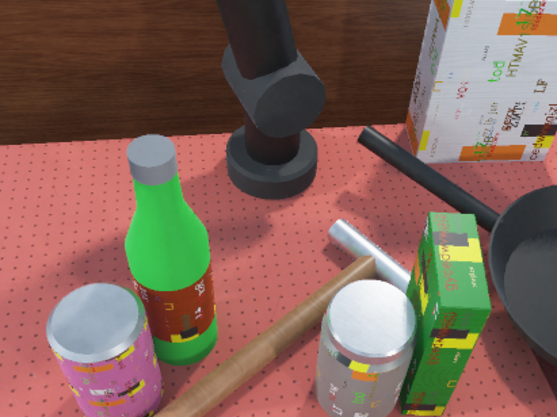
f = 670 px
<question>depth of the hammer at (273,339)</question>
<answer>23.1 inches</answer>
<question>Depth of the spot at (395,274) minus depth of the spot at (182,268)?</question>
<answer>5.4 inches</answer>
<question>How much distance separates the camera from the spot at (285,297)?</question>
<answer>25.4 inches</answer>
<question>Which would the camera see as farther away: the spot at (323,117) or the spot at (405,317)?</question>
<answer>The spot at (323,117)</answer>
